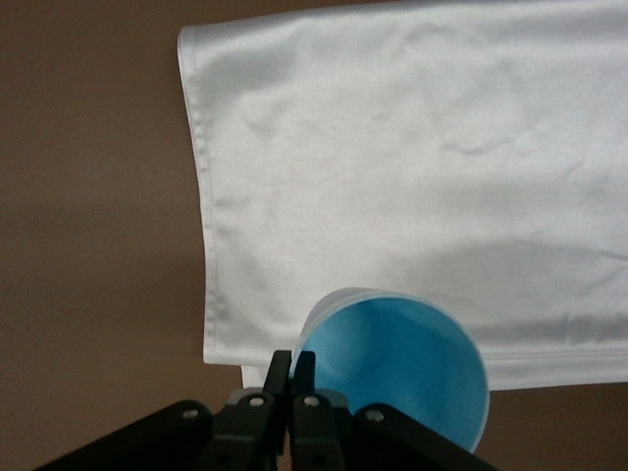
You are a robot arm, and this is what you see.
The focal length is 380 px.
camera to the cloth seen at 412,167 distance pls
34.6 cm
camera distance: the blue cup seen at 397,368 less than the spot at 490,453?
yes
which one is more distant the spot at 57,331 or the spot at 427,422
the spot at 57,331
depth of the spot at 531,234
34.9 cm
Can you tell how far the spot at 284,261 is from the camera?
35.8 cm
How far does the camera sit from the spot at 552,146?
34.0 cm
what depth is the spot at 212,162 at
34.9 cm
